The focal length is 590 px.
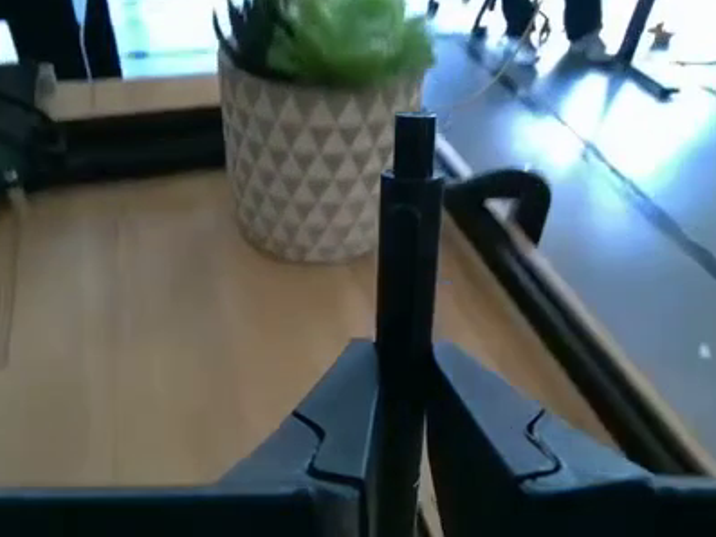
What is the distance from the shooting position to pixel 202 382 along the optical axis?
32.1 cm

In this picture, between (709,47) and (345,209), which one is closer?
(345,209)

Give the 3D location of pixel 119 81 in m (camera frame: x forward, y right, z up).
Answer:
(0.558, -0.230, 0.180)

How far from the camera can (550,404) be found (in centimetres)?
33.0

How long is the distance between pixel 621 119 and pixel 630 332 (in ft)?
4.17

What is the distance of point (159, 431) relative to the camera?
0.30 meters

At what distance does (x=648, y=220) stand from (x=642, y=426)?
1837mm

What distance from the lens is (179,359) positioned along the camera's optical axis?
33.1 cm

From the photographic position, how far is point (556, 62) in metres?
2.87

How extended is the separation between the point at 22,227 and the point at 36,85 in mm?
179

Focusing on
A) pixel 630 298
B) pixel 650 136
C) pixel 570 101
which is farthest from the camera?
pixel 570 101

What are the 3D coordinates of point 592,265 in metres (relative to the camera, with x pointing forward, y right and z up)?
(1.747, 0.692, 0.008)

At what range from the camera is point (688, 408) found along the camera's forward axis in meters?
1.39

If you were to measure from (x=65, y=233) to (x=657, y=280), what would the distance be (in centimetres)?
169.8

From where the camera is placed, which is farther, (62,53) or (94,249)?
(62,53)

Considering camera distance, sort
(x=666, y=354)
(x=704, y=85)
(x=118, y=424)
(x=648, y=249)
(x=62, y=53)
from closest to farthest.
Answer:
(x=118, y=424), (x=62, y=53), (x=666, y=354), (x=648, y=249), (x=704, y=85)

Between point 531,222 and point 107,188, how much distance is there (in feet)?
1.06

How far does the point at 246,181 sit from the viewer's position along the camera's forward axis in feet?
1.22

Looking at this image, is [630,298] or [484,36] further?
[484,36]

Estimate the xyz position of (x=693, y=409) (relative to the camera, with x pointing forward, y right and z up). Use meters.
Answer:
(1.387, 0.787, -0.332)

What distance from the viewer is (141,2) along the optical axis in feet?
9.91

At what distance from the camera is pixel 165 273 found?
382mm

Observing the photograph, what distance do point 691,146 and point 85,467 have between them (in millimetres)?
2580
